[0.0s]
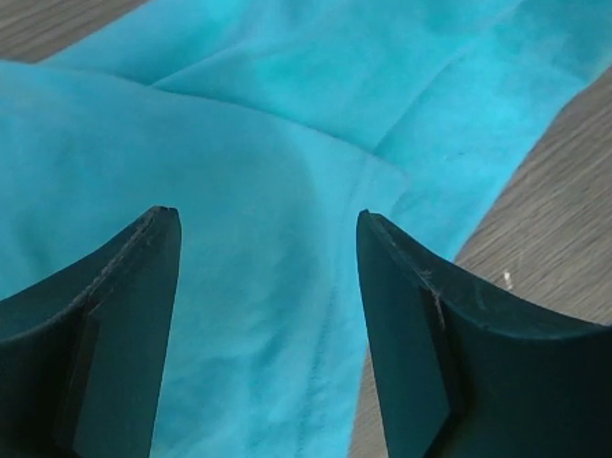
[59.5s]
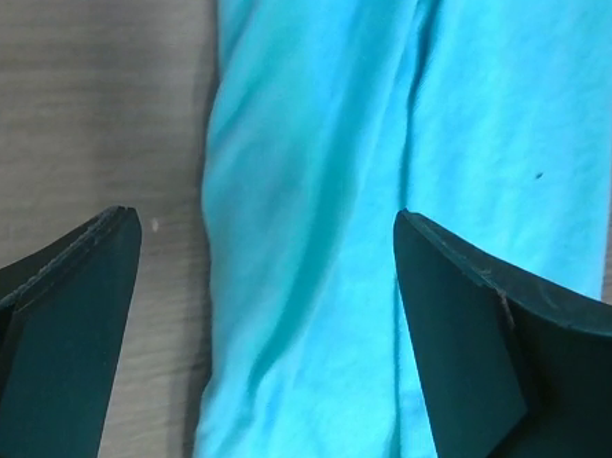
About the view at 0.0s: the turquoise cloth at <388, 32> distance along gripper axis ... 0.08 m
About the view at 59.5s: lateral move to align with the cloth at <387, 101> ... 0.04 m to the right
